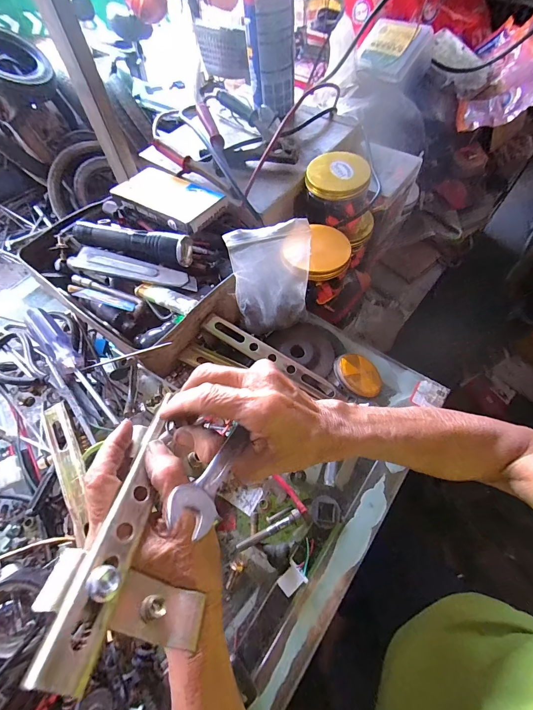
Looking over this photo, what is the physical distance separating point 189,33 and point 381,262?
8.101 ft

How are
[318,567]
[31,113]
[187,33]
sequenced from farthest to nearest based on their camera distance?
[187,33], [31,113], [318,567]

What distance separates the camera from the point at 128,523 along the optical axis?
0.628 ft

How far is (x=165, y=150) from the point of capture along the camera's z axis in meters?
0.433

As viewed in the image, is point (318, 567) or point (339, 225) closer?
point (318, 567)

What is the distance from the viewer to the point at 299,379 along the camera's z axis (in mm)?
338

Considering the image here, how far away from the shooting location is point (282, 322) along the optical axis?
371 millimetres

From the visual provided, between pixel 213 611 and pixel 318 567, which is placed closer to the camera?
pixel 213 611

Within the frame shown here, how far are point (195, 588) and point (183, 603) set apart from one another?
10mm

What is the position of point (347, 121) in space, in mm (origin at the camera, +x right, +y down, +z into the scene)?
(127, -365, 501)

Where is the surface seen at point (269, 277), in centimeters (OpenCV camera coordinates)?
(0.3, -8.4, 34.6)

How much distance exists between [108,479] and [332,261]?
313mm

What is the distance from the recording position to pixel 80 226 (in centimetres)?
38.4

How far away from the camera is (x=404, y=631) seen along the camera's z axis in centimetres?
45.0

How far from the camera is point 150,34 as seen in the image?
6.693 feet

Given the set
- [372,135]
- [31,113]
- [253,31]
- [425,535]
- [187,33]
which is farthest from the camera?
[187,33]

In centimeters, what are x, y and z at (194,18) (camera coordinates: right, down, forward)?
(-42.1, -198.1, 189.1)

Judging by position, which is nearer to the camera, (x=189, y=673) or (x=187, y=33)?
(x=189, y=673)

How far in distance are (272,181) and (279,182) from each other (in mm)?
12

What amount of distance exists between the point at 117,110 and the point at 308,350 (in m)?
2.205

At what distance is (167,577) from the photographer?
19.3 cm

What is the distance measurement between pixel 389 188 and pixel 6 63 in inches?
93.67

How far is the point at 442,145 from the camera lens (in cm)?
65.9
